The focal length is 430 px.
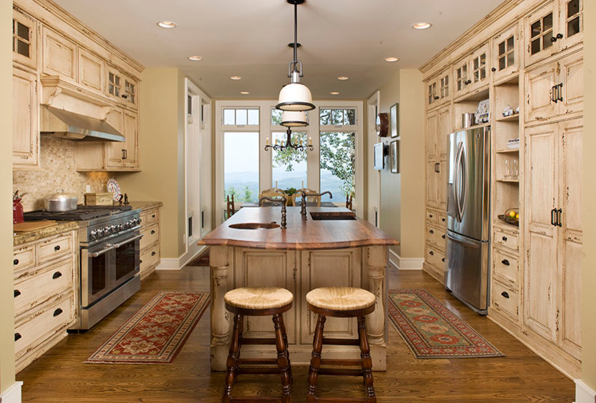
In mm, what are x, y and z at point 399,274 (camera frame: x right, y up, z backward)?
(1305, -940, -5598)

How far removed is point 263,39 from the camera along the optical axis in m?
4.50

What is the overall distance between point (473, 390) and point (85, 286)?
2.96 meters

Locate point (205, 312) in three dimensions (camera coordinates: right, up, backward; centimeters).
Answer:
(-87, -104, -405)

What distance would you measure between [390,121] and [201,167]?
133 inches

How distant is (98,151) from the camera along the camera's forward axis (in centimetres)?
482

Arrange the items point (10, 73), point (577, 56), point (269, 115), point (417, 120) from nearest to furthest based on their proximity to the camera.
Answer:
point (10, 73), point (577, 56), point (417, 120), point (269, 115)

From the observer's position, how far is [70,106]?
409cm

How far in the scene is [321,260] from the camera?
2867 mm

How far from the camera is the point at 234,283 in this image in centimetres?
287

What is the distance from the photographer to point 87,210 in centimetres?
395

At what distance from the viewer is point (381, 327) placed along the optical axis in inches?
110

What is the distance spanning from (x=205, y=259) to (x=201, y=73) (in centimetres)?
272

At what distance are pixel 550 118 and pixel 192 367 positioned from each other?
299 cm

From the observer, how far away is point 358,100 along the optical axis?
26.7 feet

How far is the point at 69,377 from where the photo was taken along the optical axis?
8.97 ft

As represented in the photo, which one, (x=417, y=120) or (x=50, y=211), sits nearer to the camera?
(x=50, y=211)

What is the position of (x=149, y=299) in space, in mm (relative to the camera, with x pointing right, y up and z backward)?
(-1537, -1009, -4480)

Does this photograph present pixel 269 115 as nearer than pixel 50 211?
No

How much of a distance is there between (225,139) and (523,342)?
624 centimetres

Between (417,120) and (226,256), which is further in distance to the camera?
(417,120)

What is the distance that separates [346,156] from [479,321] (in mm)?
4945

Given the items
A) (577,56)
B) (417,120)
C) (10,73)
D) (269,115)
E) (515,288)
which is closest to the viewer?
(10,73)
